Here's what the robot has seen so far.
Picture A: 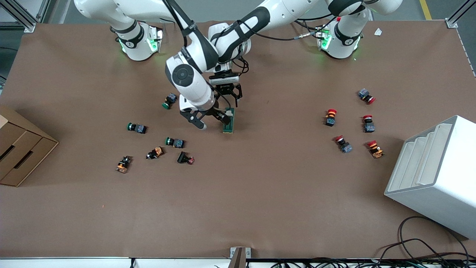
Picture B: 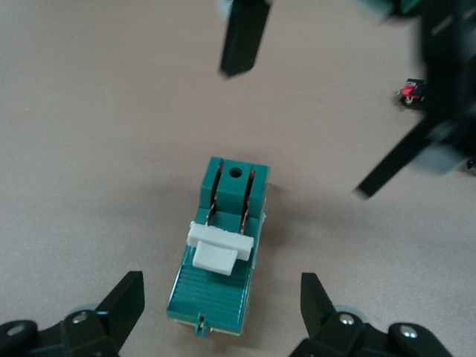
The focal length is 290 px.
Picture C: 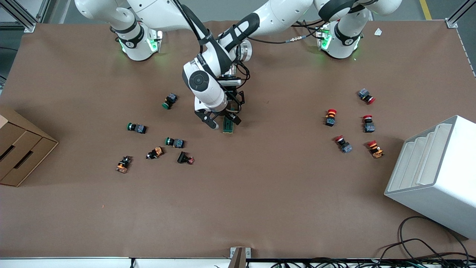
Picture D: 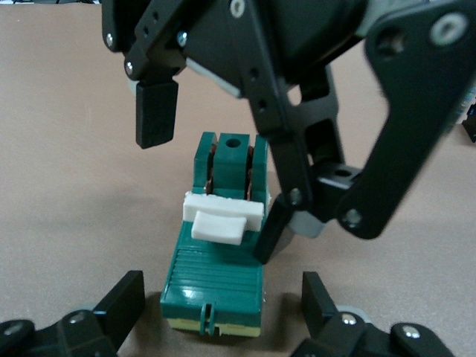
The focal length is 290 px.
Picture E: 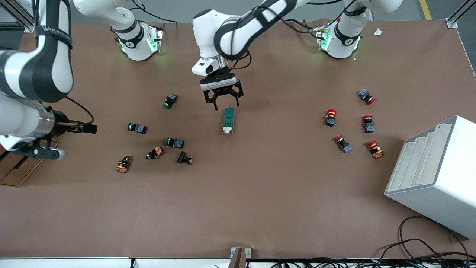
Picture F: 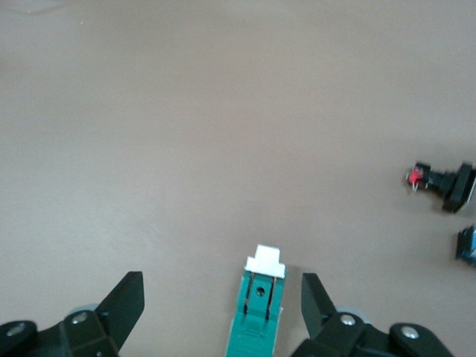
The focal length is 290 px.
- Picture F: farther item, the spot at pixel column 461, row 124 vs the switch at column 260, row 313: the spot at pixel column 461, row 124
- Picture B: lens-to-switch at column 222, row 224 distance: 184 millimetres
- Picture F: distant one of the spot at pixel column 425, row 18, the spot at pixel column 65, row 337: the spot at pixel column 425, row 18
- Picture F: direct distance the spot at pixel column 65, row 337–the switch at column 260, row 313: 206 millimetres
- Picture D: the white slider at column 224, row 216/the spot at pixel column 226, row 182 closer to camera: the white slider at column 224, row 216
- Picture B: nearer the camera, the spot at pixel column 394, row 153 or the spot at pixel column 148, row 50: the spot at pixel column 394, row 153
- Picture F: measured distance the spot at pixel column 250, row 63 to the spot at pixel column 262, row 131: 130 millimetres
